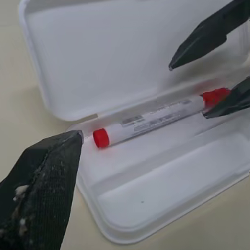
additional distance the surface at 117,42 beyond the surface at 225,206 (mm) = 30
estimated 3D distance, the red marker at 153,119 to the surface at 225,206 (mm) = 83
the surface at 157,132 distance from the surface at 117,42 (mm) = 73
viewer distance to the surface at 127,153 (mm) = 204
